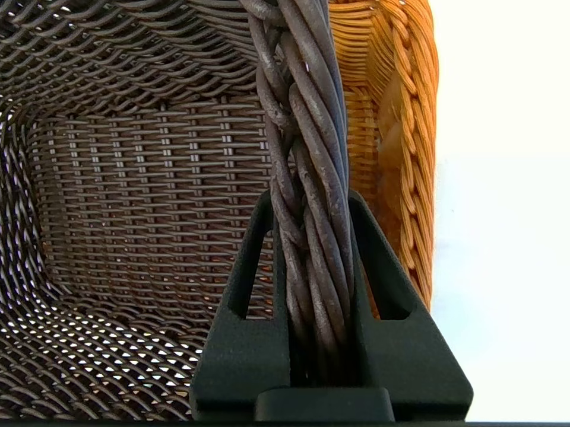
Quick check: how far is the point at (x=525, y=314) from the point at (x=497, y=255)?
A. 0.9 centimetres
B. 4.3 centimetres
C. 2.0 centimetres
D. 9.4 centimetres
B. 4.3 centimetres
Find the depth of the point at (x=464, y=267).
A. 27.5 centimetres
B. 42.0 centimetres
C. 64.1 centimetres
A. 27.5 centimetres
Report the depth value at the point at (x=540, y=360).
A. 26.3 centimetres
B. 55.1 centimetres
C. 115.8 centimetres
A. 26.3 centimetres
